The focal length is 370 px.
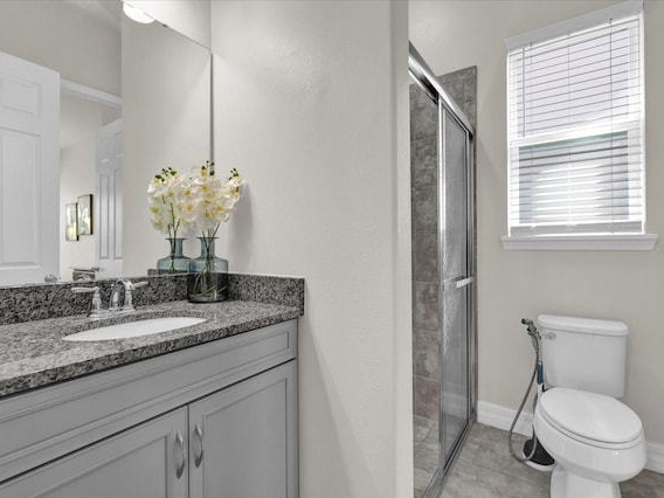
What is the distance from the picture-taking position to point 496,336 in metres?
2.33

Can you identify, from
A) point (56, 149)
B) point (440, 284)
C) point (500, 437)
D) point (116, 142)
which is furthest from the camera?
point (500, 437)

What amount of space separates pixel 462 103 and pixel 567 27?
64 cm

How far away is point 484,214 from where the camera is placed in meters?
2.35

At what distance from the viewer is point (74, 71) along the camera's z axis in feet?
4.28

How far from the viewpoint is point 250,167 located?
153 cm

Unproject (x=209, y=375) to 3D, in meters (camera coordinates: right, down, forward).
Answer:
(-0.35, 0.36, 1.04)

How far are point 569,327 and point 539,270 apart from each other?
1.27ft

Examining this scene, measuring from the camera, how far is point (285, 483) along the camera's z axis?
4.31ft

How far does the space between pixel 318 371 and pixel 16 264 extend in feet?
3.43

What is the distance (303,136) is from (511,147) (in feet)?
4.93

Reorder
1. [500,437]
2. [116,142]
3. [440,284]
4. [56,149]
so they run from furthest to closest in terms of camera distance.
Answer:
1. [500,437]
2. [440,284]
3. [116,142]
4. [56,149]

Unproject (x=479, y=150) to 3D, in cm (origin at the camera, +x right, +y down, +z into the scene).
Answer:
(93, -62, 235)

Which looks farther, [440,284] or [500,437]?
[500,437]

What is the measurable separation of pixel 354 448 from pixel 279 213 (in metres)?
0.89

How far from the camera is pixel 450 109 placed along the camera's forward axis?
1.92 metres

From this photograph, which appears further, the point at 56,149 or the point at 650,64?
the point at 650,64

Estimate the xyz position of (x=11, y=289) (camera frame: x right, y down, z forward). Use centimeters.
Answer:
(-98, 12, 109)

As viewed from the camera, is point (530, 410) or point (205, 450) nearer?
point (205, 450)

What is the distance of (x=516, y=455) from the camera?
1995mm

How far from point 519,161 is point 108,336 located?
90.5 inches

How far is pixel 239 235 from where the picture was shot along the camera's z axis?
1.56 m

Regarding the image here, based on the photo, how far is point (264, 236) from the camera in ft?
4.87
